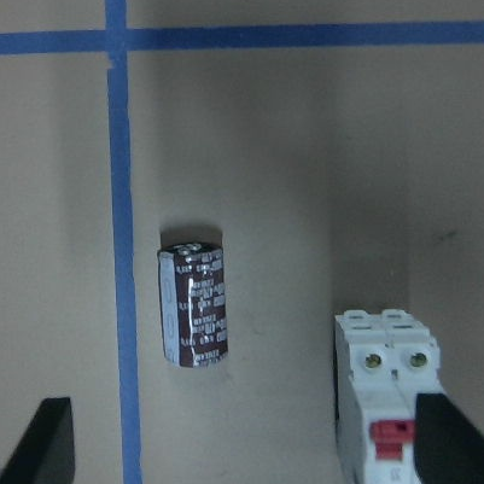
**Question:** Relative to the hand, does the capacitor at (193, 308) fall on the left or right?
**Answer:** left

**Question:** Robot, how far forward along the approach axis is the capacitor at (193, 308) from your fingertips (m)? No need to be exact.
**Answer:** about 0.08 m

